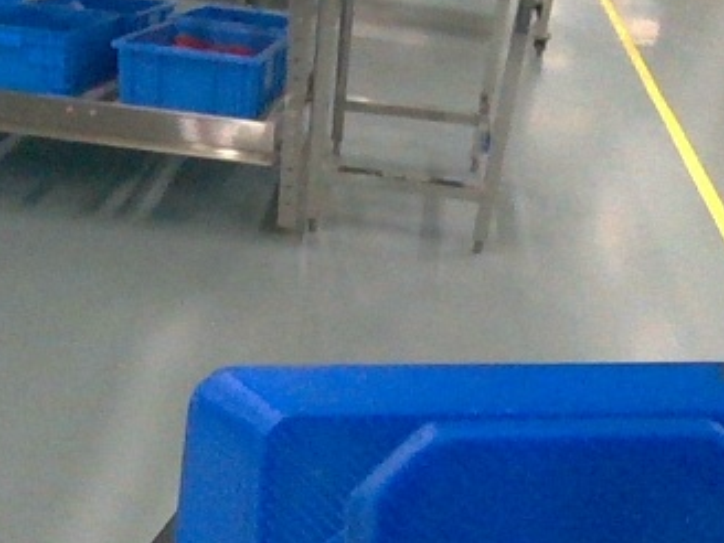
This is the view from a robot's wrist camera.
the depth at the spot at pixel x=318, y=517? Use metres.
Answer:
0.065m.
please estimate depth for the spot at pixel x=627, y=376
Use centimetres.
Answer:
6.7cm.
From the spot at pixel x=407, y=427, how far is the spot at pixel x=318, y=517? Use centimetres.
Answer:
0.9cm.
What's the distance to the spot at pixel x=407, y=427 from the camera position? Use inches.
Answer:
2.5in.
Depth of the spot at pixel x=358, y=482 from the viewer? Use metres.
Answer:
0.059m.
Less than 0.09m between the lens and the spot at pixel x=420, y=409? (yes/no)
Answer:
Yes.
